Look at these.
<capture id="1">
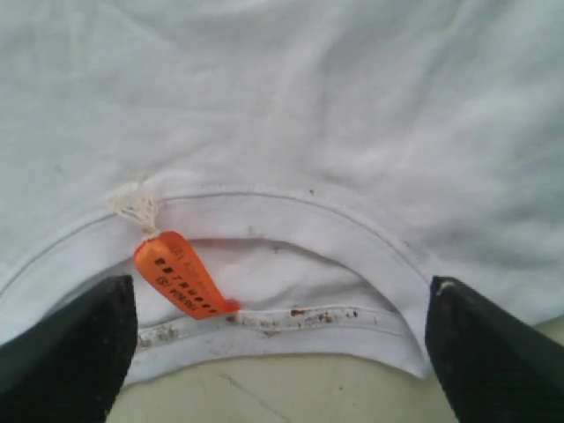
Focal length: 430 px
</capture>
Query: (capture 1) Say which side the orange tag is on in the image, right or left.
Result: Left.
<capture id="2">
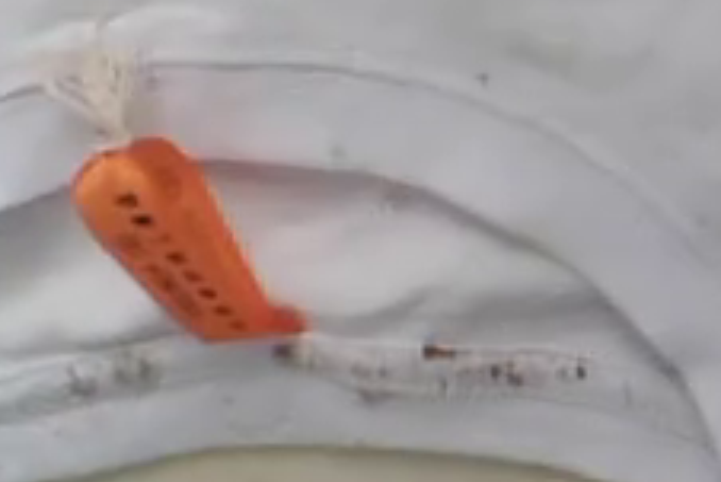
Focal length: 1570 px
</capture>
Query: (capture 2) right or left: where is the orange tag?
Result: Left.
